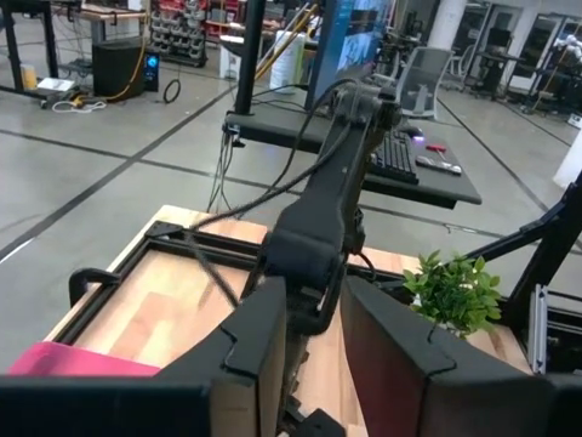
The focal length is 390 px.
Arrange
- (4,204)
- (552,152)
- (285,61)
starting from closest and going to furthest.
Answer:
(285,61) < (4,204) < (552,152)

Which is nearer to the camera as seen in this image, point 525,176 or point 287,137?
point 287,137

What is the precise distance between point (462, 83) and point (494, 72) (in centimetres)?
45.1

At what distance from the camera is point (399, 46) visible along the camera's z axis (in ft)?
15.353

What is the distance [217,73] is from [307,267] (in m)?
6.707

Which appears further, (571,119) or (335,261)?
(571,119)

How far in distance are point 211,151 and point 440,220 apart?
209.3 centimetres

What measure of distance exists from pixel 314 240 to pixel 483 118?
644.3 cm

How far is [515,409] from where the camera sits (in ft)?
0.134

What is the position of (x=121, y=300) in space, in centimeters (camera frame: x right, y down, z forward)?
(-28.5, 13.8, 64.8)

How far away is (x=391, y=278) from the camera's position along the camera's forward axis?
80.7 centimetres

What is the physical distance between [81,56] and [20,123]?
1893 mm

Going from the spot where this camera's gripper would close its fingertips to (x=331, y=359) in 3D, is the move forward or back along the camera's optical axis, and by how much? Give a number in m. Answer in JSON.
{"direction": "forward", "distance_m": 0.508}

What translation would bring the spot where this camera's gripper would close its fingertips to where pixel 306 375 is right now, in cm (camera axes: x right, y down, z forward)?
(1.5, 21.4, 47.4)

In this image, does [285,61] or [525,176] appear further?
[525,176]

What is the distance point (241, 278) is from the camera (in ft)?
2.478

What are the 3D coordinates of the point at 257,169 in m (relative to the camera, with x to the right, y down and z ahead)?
(-0.299, -0.432, 3.472)

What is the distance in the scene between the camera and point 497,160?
15.347ft

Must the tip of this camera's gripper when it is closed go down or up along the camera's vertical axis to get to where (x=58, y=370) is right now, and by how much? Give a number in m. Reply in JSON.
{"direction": "down", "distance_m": 0.168}

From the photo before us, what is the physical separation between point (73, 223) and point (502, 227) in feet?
10.275

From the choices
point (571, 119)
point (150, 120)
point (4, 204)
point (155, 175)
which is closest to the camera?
point (4, 204)

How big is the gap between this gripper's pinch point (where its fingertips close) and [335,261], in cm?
24.3

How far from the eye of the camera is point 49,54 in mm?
4229

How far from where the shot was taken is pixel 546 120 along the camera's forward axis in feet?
21.018

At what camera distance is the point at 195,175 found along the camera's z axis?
3.151 meters

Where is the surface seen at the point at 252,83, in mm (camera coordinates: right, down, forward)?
(-117, -409, 1190)

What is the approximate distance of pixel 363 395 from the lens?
87mm
